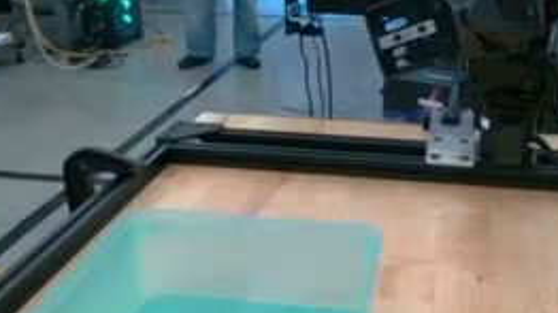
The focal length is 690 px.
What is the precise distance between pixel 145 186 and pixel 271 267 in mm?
249

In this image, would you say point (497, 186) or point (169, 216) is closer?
point (169, 216)

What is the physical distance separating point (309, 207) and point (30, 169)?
2467 millimetres

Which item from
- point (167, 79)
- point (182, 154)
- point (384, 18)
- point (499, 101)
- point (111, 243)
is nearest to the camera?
point (111, 243)

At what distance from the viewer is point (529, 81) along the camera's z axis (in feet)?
2.179

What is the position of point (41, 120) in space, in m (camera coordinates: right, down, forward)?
(-1.116, -0.158, 3.467)

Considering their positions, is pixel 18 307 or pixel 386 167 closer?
pixel 18 307

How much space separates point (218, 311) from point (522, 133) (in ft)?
1.219

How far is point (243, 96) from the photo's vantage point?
12.274 ft

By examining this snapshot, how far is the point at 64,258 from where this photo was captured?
567 millimetres

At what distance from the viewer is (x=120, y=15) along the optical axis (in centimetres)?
464.7

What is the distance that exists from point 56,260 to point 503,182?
1.400ft

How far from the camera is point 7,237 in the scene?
2.384 meters

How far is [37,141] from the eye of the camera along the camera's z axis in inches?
126.79

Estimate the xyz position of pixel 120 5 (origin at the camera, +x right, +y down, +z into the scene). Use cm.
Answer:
(-97.9, -93.1, 463.8)

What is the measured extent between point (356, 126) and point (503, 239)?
29.4 cm

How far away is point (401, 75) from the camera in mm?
553

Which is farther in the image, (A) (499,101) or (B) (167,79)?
(B) (167,79)

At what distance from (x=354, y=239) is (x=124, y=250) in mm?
160

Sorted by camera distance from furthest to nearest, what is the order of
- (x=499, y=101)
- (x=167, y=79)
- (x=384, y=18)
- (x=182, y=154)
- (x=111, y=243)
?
(x=167, y=79)
(x=182, y=154)
(x=499, y=101)
(x=384, y=18)
(x=111, y=243)

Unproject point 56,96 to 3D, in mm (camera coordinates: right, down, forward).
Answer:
(-1151, -296, 3830)

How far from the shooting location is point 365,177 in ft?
2.367

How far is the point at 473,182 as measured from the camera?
2.284 feet
